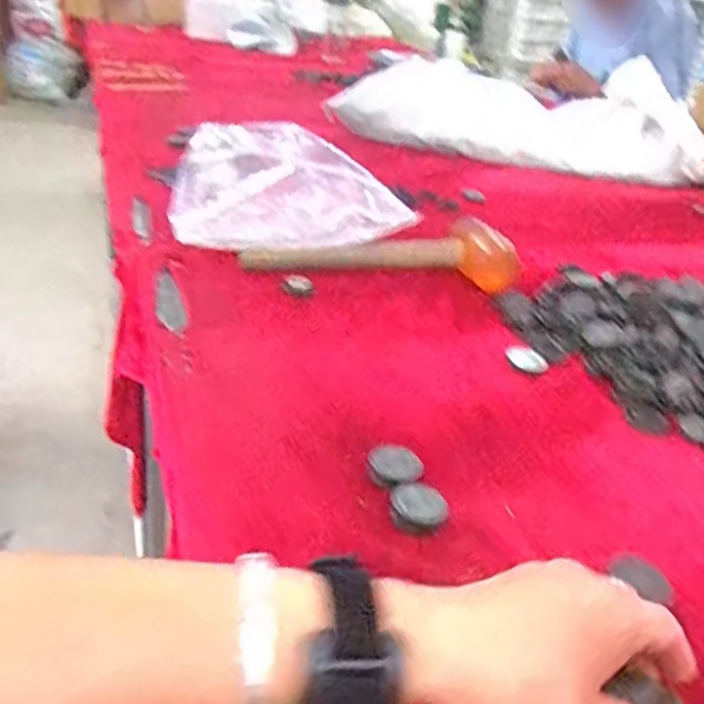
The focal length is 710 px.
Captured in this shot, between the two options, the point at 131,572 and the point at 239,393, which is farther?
the point at 239,393

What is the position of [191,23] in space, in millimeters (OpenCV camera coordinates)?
(-512, -1049, 2283)

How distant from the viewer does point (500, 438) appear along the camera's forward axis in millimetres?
555

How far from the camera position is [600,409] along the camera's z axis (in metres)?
0.585

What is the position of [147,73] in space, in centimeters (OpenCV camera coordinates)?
(-48.5, -66.1, 169.6)

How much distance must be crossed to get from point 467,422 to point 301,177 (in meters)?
0.340

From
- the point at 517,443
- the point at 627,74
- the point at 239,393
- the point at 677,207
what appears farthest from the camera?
the point at 627,74

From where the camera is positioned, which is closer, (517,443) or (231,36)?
(517,443)

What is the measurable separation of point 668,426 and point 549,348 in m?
0.142

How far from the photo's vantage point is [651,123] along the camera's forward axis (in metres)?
1.388

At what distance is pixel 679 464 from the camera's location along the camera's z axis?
1.741ft

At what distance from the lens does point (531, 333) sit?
0.689m

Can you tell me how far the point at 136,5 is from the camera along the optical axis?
7.711 feet

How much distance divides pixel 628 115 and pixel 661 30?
94.1cm

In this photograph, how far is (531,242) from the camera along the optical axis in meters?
0.964

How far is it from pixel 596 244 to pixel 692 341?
0.372 meters

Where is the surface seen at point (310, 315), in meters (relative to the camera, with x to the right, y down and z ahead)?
(-0.045, -0.039, 0.777)

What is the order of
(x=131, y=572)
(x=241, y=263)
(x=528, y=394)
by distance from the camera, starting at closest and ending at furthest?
(x=131, y=572), (x=528, y=394), (x=241, y=263)

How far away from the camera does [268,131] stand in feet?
2.904

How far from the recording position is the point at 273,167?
0.757m

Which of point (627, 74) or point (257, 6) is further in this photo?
point (257, 6)

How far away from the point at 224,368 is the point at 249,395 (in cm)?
4.3

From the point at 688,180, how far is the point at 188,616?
1.336 m
